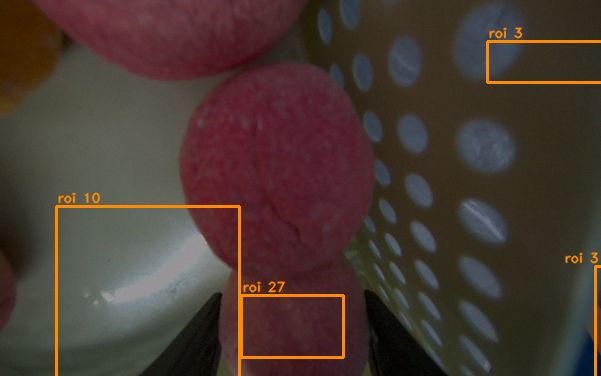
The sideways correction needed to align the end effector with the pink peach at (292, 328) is 1 mm left.
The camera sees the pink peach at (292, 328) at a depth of 64 mm.
